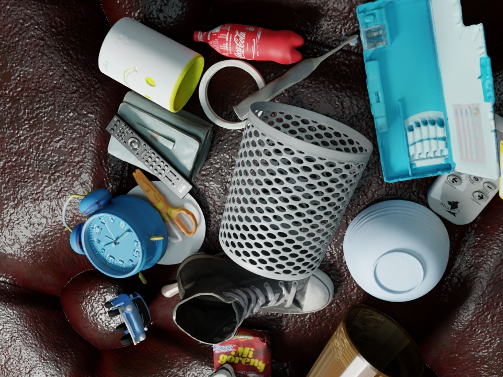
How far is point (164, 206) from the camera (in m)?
0.70
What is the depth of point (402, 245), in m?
0.62
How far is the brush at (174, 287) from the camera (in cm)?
74.9
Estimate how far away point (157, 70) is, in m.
0.58
